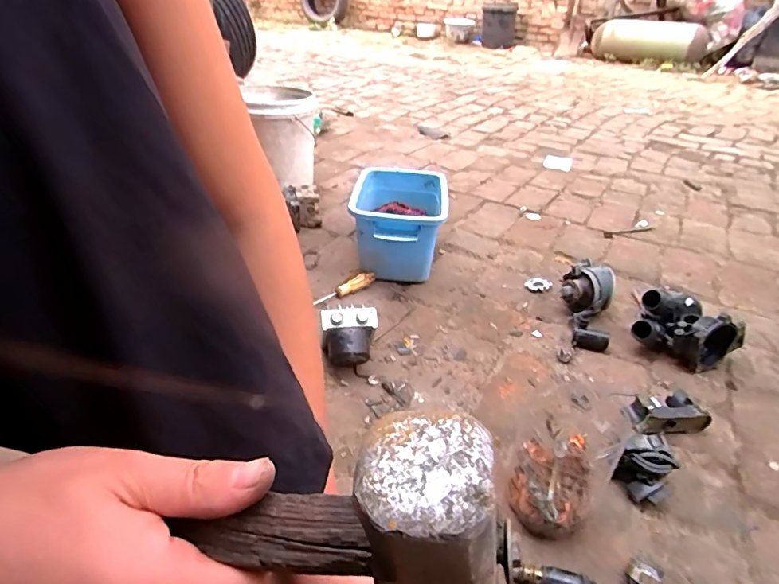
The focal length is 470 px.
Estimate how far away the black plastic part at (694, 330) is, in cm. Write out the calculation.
Edge pixels: (641, 295), (741, 347)
Real size ≈ 19.2 cm
Apparent size = √((741 - 641)² + (347 - 295)²) = 113 px
Distance from the camera = focal length × real size / apparent size = 470 × 19.2 / 113 = 79.9 cm
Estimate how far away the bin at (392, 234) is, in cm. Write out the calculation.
Edge pixels: (399, 168), (400, 282)
Real size ≈ 25.6 cm
Apparent size = √((400 - 399)² + (282 - 168)²) = 114 px
Distance from the camera = focal length × real size / apparent size = 470 × 25.6 / 114 = 105.5 cm
